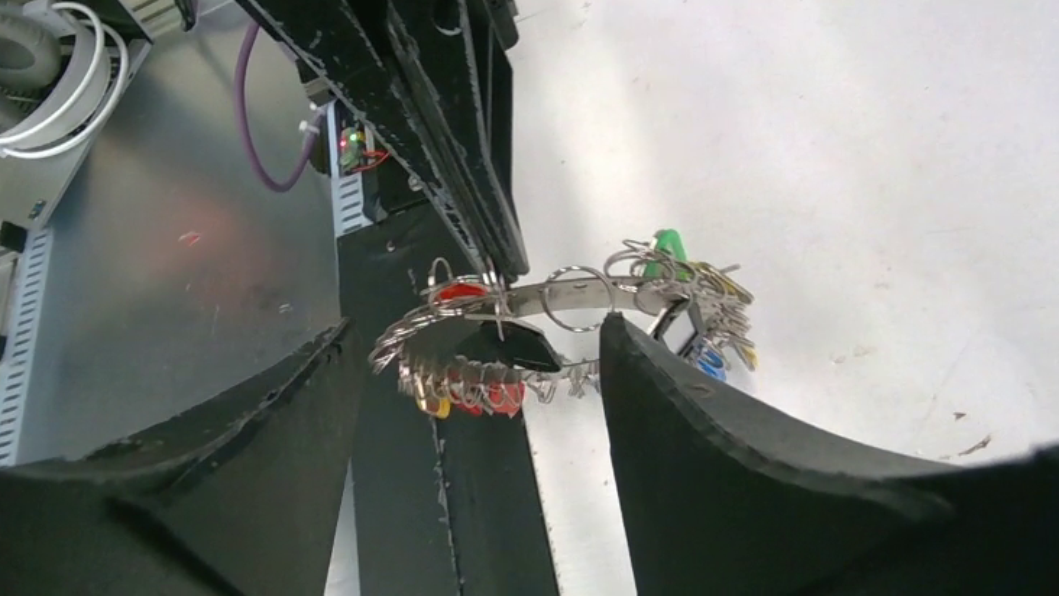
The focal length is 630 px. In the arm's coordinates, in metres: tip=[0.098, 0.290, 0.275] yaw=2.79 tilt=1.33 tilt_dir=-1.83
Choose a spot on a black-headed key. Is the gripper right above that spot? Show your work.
Black-headed key: pixel (508, 345)
Where the gripper would land: (633, 456)
Offset right in the picture: about -0.013 m
Offset up in the picture: about 0.014 m
Picture right, in the arm's axes = (cos(yaw), sin(yaw)) = (cos(2.79), sin(2.79)) = (-0.939, 0.344)
Picture up, in the arm's axes = (-sin(yaw), cos(yaw)) = (-0.344, -0.939)
Move = offset right * picture right + offset up * picture up = -0.013 * (-0.939, 0.344) + 0.014 * (-0.344, -0.939) = (0.007, -0.018) m
New position = tip + move = (0.098, 0.290) + (0.007, -0.018) = (0.105, 0.272) m
Distance to move = sqrt(0.007^2 + (-0.018)^2) = 0.019 m
Lined up (within 0.02 m)? 0.019 < 0.02, so yes
